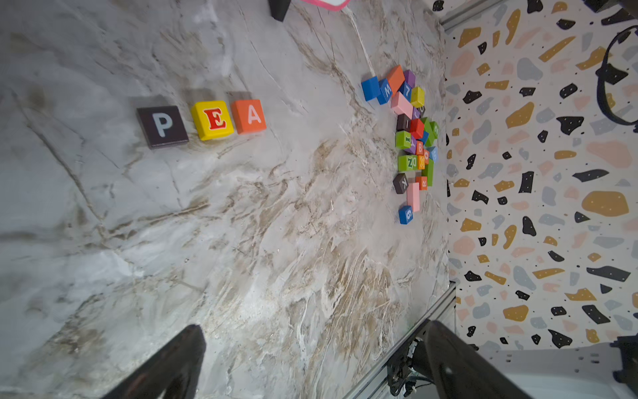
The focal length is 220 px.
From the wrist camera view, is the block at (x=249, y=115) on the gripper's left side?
yes
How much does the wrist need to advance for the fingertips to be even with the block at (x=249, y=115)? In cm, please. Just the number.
19.1
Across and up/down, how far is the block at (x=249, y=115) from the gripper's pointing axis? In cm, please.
7.0 to the left, 6.2 up
